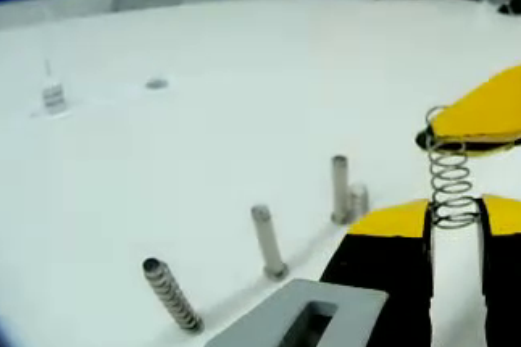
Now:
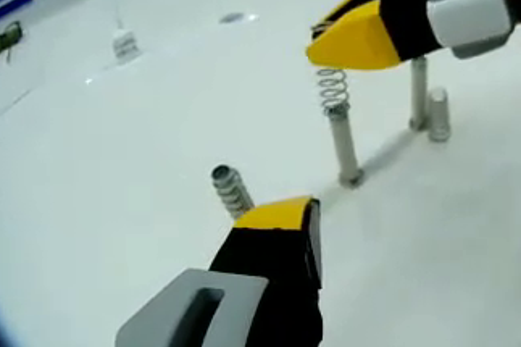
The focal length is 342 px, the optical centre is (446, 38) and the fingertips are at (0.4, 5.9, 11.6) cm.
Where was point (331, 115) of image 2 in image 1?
[253, 214]
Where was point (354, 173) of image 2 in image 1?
[278, 267]
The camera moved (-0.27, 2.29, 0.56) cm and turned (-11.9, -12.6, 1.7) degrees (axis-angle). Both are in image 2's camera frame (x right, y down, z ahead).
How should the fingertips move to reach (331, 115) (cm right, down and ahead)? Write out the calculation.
In image 1: (253, 214)
Lens distortion: too large to triangulate
Depth ≈ 17.8 cm
Right of the camera ≈ -6.3 cm
Down from the camera ≈ 4.2 cm
Offset = (right, down, depth) - fingertips = (-6.3, 4.2, 17.8) - (0.4, 5.9, 11.6) = (-6.7, -1.7, 6.2) cm
Would closing now pinch that exact spot? no
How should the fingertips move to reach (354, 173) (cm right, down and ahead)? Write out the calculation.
In image 1: (278, 267)
Lens distortion: too large to triangulate
Depth ≈ 19.9 cm
Right of the camera ≈ -5.8 cm
Down from the camera ≈ 8.5 cm
Offset = (right, down, depth) - fingertips = (-5.8, 8.5, 19.9) - (0.4, 5.9, 11.6) = (-6.2, 2.6, 8.3) cm
Would closing now pinch that exact spot? no
